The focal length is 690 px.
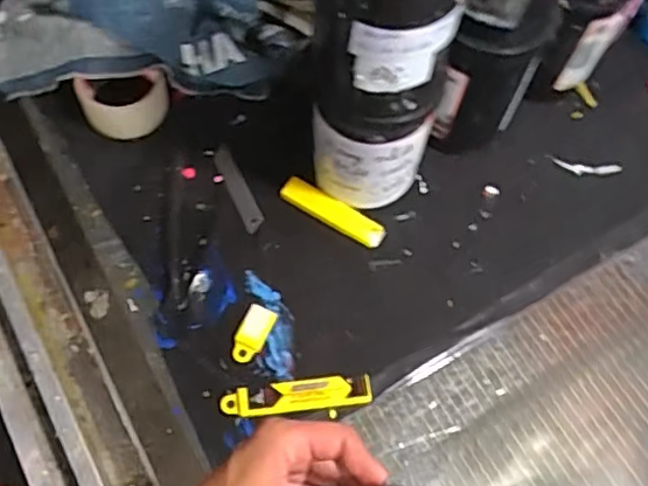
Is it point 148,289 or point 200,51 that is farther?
point 200,51

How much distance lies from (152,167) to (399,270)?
0.272 metres

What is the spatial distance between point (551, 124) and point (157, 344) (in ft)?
1.576

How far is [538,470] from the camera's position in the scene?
58.7 cm

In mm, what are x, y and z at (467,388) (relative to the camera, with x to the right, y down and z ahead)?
(127, 129, 615)

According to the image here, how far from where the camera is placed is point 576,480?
58.5 cm

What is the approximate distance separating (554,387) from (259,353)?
264mm

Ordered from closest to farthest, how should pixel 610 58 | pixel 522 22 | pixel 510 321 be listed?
pixel 522 22 → pixel 510 321 → pixel 610 58

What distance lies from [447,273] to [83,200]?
1.195 ft

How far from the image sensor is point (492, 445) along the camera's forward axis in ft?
1.949

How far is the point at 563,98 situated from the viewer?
0.772m

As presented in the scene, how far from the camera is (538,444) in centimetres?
59.7

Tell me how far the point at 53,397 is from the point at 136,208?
20.2 cm

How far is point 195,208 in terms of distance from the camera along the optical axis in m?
0.679

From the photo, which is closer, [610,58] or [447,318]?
[447,318]

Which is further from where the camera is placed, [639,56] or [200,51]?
[639,56]

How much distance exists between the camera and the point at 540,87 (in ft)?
2.453

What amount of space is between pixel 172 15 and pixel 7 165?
226mm

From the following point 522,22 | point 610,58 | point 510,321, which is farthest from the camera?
point 610,58

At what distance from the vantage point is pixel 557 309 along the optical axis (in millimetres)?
661

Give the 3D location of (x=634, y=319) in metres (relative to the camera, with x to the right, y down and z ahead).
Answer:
(0.292, 0.072, 0.659)

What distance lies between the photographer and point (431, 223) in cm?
69.6

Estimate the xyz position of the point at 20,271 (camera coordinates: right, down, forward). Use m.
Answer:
(-0.284, 0.027, 0.635)
